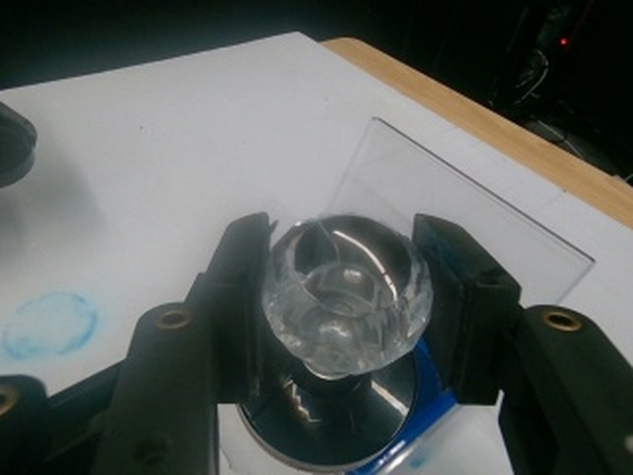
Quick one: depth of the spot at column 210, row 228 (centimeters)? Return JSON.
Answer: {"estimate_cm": 30.5}
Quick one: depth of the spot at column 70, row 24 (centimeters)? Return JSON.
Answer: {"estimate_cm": 56.7}
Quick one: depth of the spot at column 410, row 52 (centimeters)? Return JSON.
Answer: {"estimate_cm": 143.5}
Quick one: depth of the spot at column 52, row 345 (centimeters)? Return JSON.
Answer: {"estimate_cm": 23.0}
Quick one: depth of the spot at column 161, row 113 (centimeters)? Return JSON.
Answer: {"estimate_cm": 40.7}
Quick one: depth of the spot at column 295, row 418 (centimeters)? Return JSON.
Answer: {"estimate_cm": 10.1}
